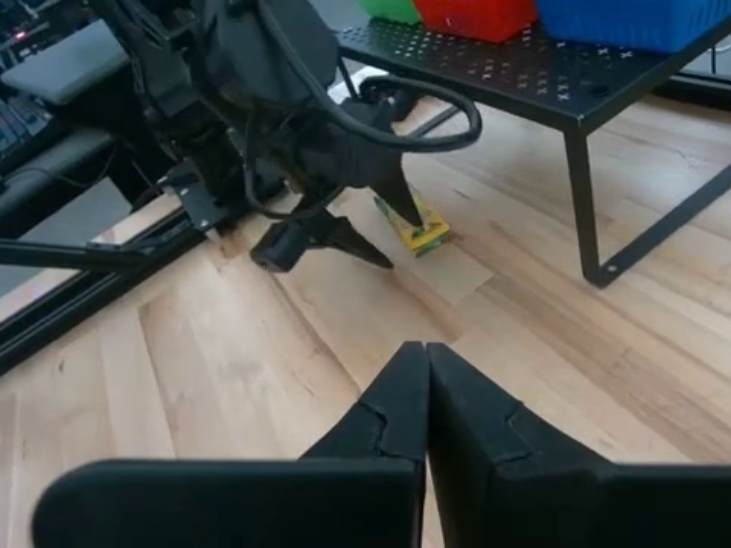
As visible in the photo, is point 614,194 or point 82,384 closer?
point 614,194

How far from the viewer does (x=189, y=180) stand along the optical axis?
64.8 centimetres

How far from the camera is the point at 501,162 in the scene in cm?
47.5

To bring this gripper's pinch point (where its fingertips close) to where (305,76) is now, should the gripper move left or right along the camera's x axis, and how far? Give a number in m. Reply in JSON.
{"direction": "left", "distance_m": 0.047}

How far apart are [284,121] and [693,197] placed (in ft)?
0.993

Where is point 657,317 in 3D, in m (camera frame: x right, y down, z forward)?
(0.184, 0.027, 0.302)

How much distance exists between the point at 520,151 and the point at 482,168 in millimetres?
40

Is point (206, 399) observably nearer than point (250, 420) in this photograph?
No

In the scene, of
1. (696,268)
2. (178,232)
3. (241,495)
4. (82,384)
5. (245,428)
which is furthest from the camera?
(178,232)

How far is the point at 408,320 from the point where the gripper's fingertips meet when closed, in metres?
0.271

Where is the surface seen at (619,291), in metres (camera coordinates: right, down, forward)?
(0.172, 0.012, 0.326)

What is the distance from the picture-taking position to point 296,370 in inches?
15.21

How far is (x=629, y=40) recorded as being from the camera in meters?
0.262

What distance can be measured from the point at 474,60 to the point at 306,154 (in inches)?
5.18

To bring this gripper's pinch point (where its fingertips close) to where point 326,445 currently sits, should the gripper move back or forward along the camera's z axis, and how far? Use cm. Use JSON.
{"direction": "back", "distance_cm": 4.6}

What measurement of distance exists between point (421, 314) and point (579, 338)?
0.382 ft

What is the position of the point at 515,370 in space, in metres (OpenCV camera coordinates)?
(0.097, 0.063, 0.315)

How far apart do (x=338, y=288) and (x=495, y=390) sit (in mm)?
359

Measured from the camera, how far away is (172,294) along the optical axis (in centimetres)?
52.5

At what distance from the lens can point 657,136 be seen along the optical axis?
0.418 metres

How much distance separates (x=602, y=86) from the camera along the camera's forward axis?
0.257 metres

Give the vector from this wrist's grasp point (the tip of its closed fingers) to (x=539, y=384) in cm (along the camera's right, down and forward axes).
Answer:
(9.4, 4.9, 19.3)

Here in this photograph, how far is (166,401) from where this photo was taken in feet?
1.365

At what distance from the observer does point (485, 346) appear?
33.6cm

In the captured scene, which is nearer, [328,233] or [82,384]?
[328,233]

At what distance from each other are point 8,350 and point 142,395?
8.55 inches

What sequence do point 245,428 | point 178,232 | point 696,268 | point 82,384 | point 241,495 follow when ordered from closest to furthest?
point 241,495, point 696,268, point 245,428, point 82,384, point 178,232
